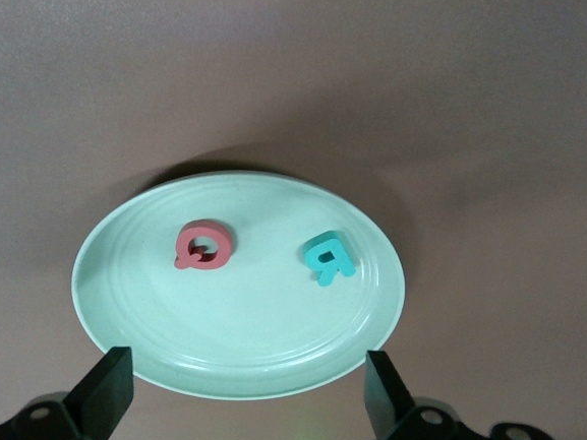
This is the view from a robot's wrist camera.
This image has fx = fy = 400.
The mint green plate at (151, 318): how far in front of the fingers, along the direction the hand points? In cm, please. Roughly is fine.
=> About 11 centimetres along the axis.
